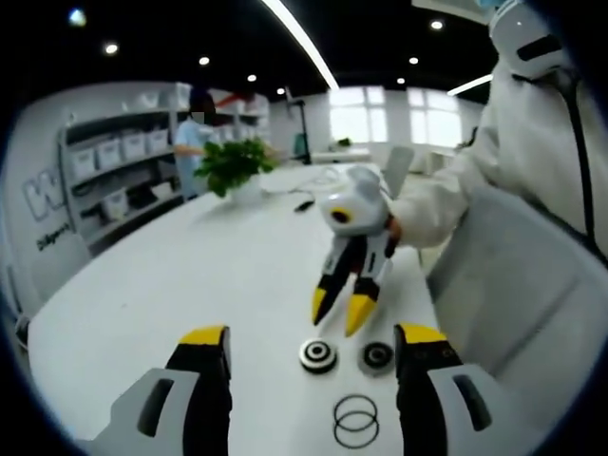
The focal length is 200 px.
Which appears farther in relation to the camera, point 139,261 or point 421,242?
point 139,261

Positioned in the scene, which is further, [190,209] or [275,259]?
[190,209]

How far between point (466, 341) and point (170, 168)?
3228 mm

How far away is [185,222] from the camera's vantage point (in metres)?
0.75

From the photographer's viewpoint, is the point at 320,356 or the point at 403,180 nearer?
the point at 320,356

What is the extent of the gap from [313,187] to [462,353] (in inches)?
36.38

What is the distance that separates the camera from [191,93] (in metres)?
2.31

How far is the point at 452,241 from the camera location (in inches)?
10.94

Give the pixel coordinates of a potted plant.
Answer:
(233, 161)

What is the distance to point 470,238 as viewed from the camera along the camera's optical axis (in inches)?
9.50

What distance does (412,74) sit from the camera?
2.98 metres

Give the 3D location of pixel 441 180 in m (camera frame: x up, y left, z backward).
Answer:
(0.089, -0.223, -0.281)

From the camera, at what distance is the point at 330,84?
3698 mm

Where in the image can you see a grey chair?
(531, 286)

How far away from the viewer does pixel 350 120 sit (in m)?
4.27

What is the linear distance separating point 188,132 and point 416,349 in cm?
184.2

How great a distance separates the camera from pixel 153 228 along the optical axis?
2.479ft

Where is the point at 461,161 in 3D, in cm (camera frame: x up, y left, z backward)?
(13.6, -28.4, -28.1)

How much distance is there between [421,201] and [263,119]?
14.924 ft
